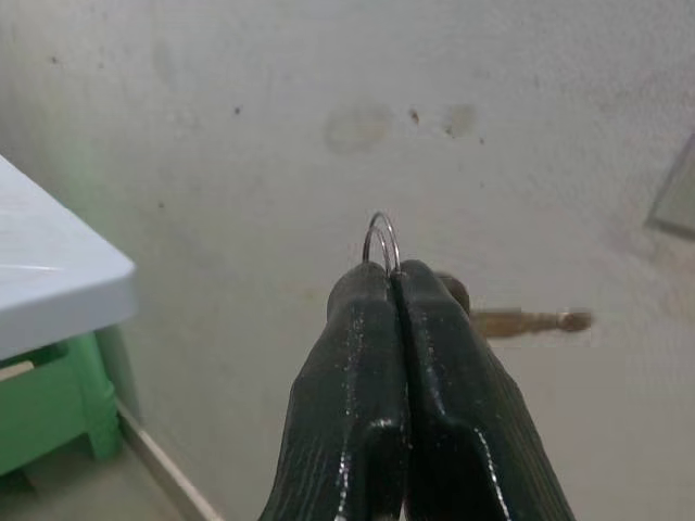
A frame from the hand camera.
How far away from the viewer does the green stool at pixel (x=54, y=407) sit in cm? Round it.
86
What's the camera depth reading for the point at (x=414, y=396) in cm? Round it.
6
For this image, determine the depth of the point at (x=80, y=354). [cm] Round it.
87
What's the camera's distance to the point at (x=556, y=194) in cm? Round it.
27
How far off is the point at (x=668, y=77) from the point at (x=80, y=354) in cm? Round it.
99
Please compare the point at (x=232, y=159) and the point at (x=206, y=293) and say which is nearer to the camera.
point at (x=232, y=159)
